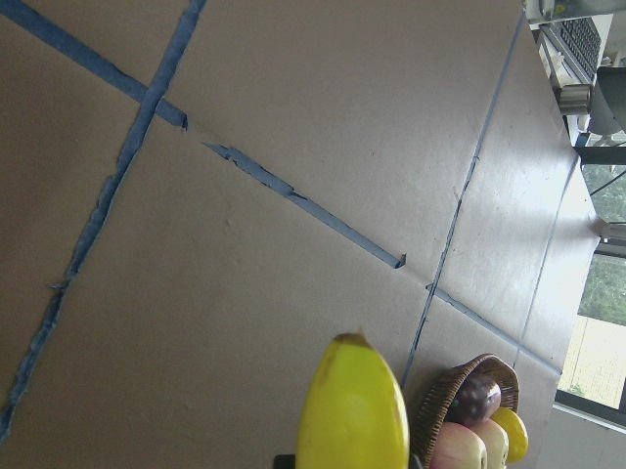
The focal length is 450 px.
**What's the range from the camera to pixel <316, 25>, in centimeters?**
It's about 33.7cm away.

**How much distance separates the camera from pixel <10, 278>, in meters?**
0.215m or so.

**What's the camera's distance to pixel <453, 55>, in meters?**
I'd say 0.492m.

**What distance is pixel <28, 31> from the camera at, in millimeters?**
It's roughly 206mm from the lens.

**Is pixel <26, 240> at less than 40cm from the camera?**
Yes.

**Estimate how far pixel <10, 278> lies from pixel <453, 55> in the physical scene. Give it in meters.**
Around 0.459m.

